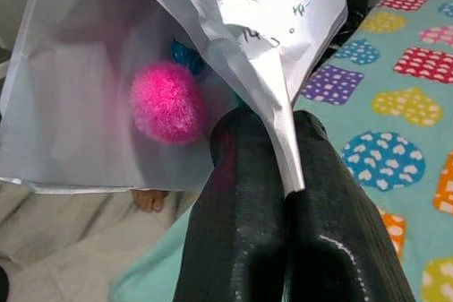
Find the true width of the pink pompom. In cm, please. Leave out the unit. 2.0
